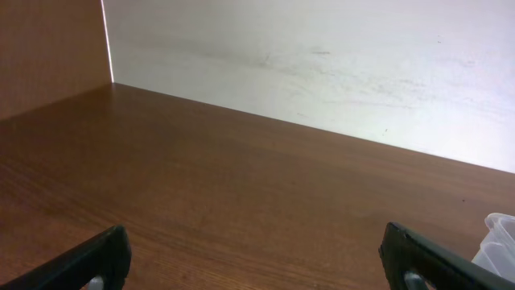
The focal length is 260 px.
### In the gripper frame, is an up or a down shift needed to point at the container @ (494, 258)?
down

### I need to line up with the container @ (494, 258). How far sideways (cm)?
21.9 to the right

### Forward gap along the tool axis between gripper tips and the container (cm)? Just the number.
9.9

